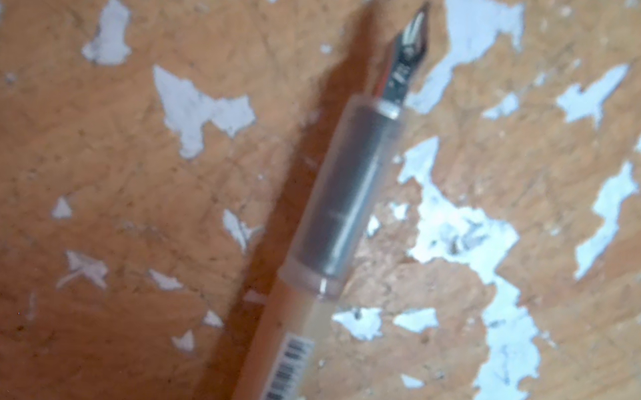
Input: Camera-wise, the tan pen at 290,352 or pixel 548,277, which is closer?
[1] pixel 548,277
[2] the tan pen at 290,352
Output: 2
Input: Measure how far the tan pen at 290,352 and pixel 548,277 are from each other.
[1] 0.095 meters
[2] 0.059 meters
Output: 2
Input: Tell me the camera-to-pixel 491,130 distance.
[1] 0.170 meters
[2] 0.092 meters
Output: 2
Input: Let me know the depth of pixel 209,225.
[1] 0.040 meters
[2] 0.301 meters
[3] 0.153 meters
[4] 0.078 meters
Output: 4
